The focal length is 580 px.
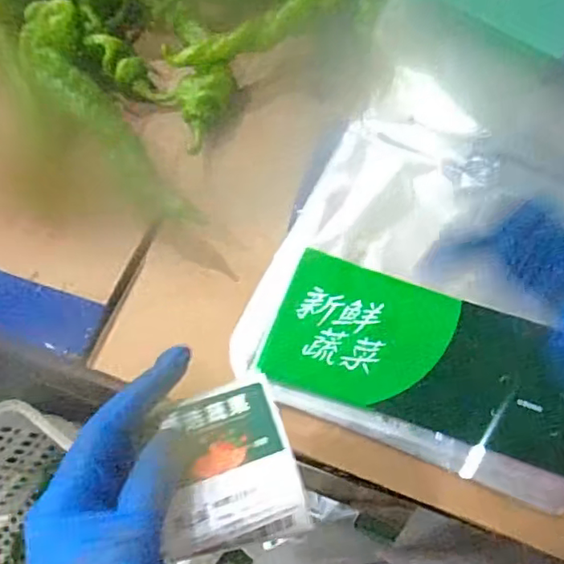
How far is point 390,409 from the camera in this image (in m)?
0.393

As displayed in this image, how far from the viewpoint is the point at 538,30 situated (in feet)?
1.367

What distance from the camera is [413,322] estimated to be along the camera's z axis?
0.409m

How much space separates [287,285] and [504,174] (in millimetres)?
184

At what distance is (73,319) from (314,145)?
8.76 inches

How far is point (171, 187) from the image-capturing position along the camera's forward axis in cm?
48.0

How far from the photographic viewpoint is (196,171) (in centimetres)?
48.3

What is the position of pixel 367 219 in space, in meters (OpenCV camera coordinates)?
(0.066, -0.044, 0.437)

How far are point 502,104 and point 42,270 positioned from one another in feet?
1.201

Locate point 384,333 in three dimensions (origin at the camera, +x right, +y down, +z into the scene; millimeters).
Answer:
(75, 38, 411)

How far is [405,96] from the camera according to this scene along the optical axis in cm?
45.2

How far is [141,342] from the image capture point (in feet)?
1.445

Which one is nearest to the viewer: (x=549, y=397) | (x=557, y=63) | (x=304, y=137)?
(x=549, y=397)

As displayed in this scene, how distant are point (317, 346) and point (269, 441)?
0.529ft

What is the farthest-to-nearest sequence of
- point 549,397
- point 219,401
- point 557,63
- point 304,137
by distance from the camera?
point 304,137, point 557,63, point 549,397, point 219,401

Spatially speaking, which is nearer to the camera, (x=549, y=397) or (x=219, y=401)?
(x=219, y=401)

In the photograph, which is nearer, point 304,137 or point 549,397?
point 549,397

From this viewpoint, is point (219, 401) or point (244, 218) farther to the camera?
point (244, 218)

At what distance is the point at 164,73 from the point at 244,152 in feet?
0.301

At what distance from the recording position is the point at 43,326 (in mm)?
453

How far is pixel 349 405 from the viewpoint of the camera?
1.301ft

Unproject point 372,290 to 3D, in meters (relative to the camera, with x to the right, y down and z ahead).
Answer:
(0.068, 0.008, 0.421)

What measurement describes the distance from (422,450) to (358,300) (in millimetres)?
116
